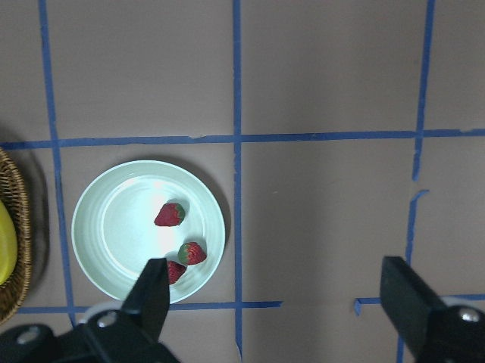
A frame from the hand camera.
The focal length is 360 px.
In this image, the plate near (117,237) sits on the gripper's left.
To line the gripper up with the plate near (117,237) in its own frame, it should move 19 cm to the left and 10 cm down.
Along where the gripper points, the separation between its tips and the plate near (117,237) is 30 cm.
